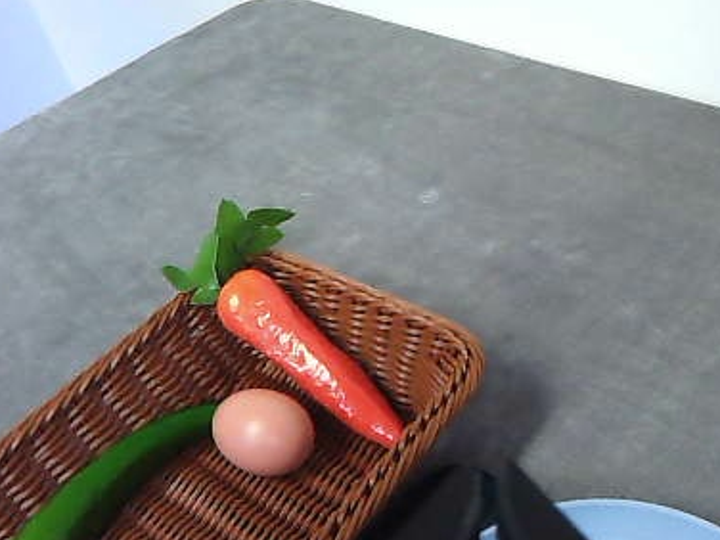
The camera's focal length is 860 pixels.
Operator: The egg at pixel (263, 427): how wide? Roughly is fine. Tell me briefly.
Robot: 0.05 m
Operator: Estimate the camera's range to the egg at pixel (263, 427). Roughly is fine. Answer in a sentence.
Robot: It's about 0.44 m away.
